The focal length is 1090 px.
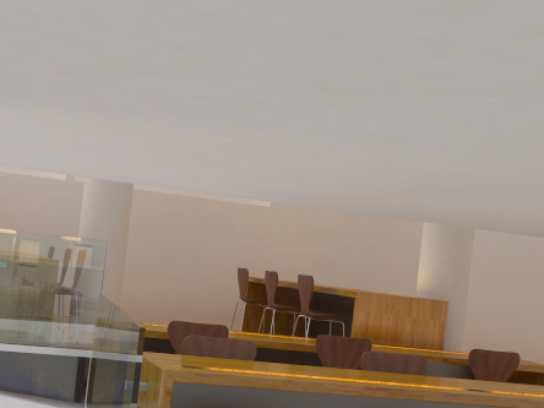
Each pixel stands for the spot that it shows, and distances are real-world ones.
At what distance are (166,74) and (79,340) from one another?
6708 millimetres

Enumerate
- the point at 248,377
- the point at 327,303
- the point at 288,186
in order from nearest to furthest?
the point at 288,186 < the point at 248,377 < the point at 327,303

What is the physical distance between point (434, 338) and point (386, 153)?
704cm

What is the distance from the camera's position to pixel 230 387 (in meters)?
4.63

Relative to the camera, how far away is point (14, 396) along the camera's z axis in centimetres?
745

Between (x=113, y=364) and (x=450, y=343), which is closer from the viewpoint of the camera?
(x=113, y=364)

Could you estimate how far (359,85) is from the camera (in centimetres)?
98

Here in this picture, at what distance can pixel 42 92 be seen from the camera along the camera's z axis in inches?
49.5

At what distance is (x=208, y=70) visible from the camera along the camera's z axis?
99 centimetres

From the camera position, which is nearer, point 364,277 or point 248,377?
point 248,377

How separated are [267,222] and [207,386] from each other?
7215mm

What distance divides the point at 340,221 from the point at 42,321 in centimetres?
516

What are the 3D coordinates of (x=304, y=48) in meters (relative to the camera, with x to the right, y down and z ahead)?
(0.03, -0.12, 0.85)

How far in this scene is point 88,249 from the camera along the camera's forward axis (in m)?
7.58

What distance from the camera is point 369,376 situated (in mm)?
5264

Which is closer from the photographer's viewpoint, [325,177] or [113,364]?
[325,177]

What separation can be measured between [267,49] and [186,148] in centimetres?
84

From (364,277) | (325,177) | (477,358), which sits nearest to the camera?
(325,177)

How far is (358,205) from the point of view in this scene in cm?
251

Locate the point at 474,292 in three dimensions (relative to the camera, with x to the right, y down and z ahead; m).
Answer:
(2.21, 0.96, 11.78)

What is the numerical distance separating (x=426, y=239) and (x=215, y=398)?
4.67 metres

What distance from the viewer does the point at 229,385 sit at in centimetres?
461

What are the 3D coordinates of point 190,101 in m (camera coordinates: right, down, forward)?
(-0.09, -0.11, 1.19)
